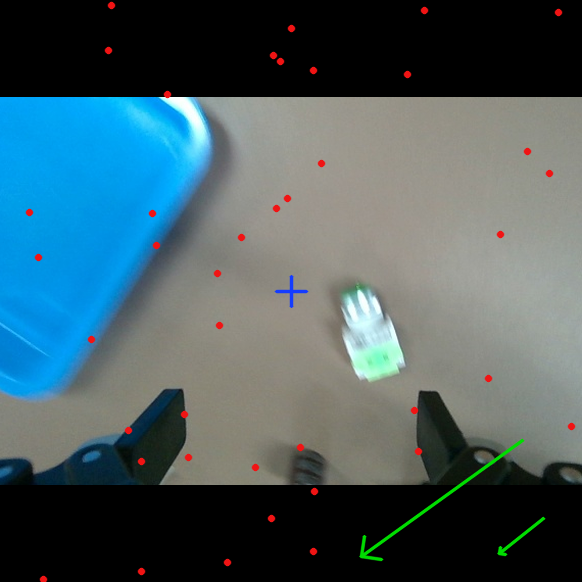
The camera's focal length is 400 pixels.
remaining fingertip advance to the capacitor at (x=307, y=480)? 11.5 centimeters
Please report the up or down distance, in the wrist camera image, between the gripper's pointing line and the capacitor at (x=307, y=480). down 10.7 centimeters
